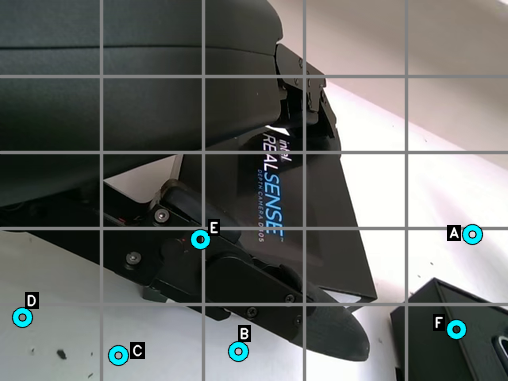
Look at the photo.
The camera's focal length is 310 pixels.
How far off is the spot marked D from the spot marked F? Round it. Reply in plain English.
Measured in 3D, the distance from the spot marked F to the spot marked D is 17 centimeters.
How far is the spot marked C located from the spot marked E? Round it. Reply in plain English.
The distance of the spot marked C from the spot marked E is about 6 centimeters.
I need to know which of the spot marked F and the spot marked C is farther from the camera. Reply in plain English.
Comparing the spot marked C and the spot marked F, the more distant object is the spot marked F.
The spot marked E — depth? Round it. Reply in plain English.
The camera is separated from the spot marked E by 8 centimeters.
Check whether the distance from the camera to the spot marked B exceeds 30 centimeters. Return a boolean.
false
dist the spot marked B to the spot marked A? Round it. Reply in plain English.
The segment joining the spot marked B and the spot marked A has a length of 26 centimeters.
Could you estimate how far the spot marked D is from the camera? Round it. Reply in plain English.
From the viewpoint of this photo, the spot marked D is 10 centimeters away.
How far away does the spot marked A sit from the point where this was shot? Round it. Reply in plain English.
The z-distance from the camera to the spot marked A is 28 centimeters.
